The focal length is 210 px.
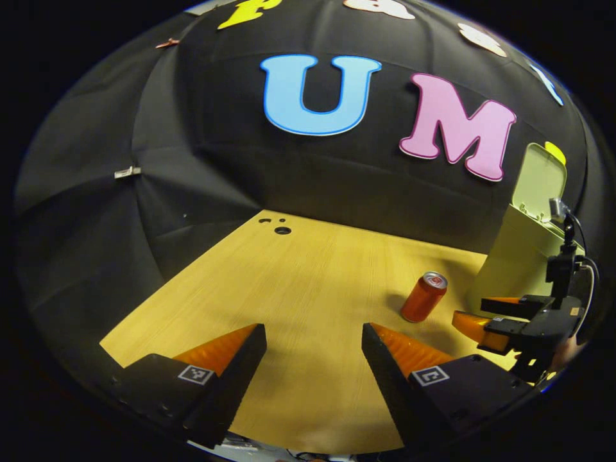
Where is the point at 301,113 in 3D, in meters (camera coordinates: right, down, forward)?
(-0.023, -0.380, 0.496)

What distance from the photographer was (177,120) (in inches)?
21.01

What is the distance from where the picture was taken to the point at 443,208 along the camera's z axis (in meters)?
0.55

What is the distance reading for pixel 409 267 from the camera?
53.0 centimetres

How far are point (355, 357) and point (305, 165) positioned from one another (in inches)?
22.57

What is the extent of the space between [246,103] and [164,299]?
64.6 cm

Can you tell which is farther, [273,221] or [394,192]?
[273,221]

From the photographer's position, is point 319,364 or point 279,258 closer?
point 319,364

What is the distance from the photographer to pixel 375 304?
1.300ft

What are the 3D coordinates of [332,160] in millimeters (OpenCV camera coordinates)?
(69, -235, 568)

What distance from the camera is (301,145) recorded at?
1.835 ft

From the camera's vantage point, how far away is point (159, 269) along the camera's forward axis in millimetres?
634

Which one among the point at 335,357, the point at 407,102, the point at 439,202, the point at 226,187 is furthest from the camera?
the point at 226,187

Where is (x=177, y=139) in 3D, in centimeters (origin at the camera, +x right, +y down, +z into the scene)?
(-47.4, -37.9, 56.5)

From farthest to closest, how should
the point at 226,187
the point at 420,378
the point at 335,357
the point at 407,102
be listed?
the point at 226,187 → the point at 407,102 → the point at 335,357 → the point at 420,378

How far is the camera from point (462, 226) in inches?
21.95

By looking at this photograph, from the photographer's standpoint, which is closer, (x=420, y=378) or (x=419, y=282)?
(x=420, y=378)

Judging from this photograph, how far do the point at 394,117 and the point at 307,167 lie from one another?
31.4 centimetres

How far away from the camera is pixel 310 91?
17.93 inches

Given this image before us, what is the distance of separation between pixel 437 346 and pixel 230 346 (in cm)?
38.8

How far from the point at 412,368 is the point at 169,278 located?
2.819ft

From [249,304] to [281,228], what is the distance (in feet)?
1.15

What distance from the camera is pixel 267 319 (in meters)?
0.34
